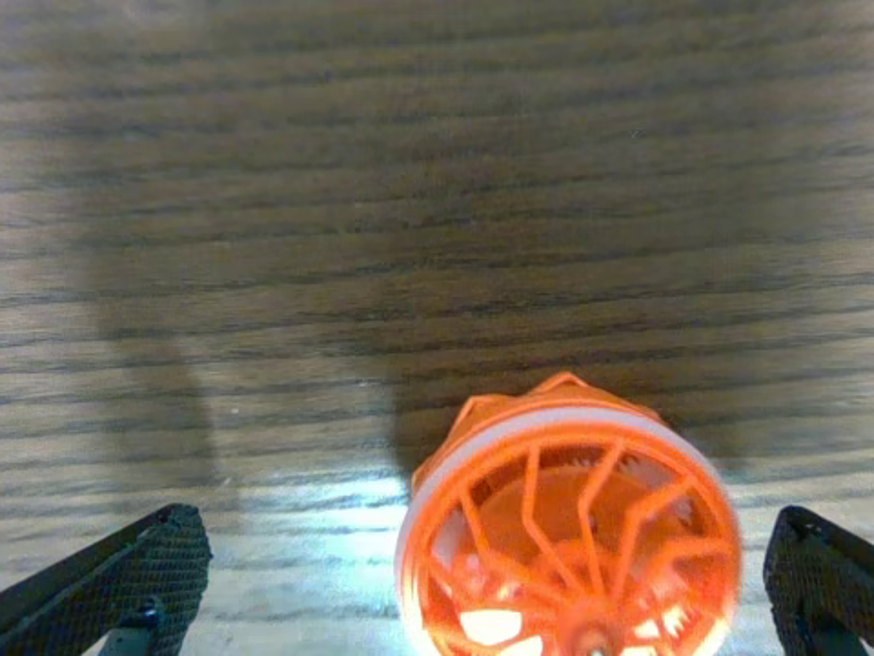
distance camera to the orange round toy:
8 cm
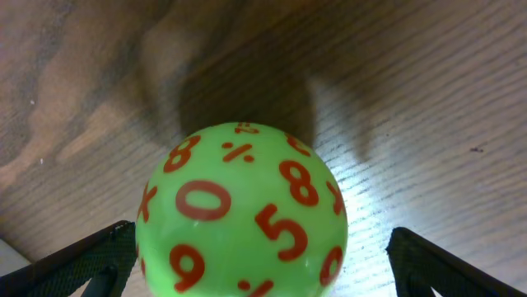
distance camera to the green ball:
6 cm
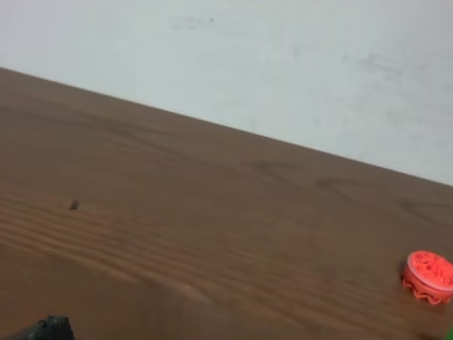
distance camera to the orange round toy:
38 cm
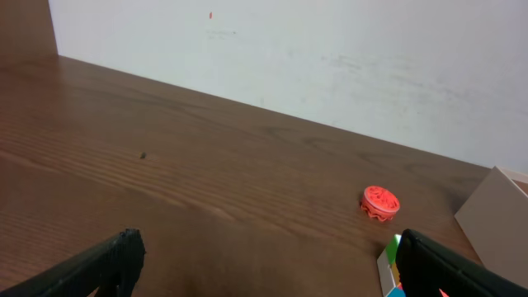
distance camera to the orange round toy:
38 cm
